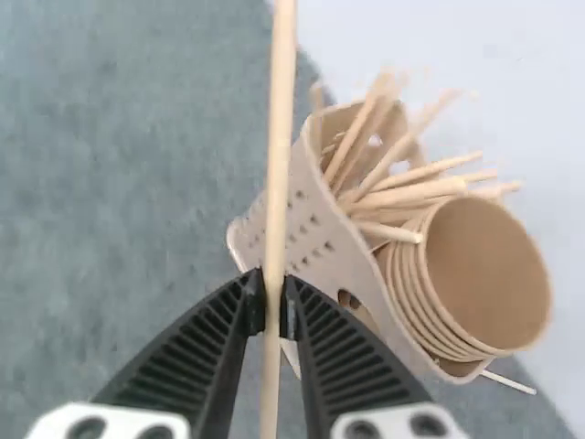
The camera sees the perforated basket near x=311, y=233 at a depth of 223 mm.
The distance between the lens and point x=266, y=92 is 409 mm.
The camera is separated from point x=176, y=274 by 308 mm.
